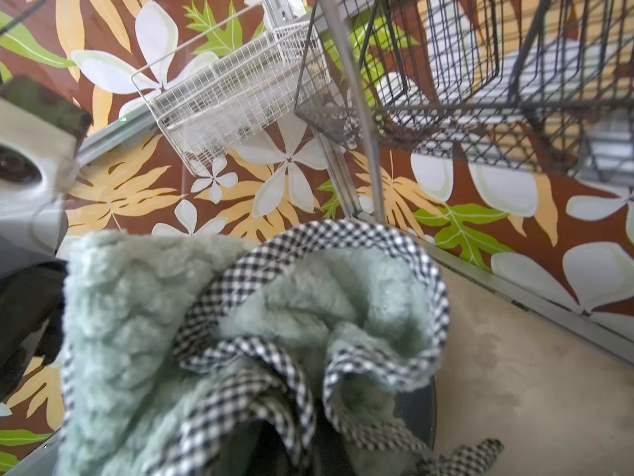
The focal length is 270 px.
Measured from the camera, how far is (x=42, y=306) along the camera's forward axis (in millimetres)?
123

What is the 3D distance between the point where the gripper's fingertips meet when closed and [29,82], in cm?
16.9

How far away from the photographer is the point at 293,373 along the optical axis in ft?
0.22

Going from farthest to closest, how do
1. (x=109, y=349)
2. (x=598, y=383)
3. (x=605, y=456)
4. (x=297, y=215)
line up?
(x=297, y=215) → (x=598, y=383) → (x=605, y=456) → (x=109, y=349)

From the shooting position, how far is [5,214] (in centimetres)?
10.9

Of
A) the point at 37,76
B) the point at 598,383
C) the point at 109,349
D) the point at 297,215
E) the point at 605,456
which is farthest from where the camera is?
the point at 297,215

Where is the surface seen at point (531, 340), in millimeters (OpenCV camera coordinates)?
(263, 117, 352)

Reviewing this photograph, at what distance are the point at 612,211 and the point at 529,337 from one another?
0.16 metres

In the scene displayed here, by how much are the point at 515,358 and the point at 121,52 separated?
701 millimetres

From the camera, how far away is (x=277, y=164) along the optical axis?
610mm

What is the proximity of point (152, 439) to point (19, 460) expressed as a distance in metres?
0.87

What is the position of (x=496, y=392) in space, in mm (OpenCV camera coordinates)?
(205, 166, 326)

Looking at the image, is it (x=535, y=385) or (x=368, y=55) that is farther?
(x=368, y=55)

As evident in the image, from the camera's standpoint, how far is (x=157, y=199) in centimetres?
50.6

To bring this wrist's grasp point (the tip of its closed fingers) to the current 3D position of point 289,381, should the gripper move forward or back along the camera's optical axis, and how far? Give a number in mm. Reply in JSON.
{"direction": "back", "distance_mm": 27}

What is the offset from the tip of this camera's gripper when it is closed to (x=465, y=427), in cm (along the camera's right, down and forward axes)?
(17.1, 14.7, 21.7)

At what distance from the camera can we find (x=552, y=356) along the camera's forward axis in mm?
332

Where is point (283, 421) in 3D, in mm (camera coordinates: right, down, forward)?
(-8, 41, 63)

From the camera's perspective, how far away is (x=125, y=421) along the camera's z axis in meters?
0.06

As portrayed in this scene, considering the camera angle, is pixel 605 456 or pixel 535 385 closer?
pixel 605 456

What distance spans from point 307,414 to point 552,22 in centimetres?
32.1

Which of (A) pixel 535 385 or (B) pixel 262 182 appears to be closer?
(A) pixel 535 385

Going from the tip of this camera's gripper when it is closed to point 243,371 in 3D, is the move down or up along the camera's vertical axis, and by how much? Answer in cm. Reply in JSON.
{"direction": "up", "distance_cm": 1.9}

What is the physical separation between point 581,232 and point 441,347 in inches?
13.77

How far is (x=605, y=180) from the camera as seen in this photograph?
13.1 centimetres

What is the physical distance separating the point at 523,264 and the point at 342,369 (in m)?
0.43

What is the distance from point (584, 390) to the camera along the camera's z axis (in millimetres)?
301
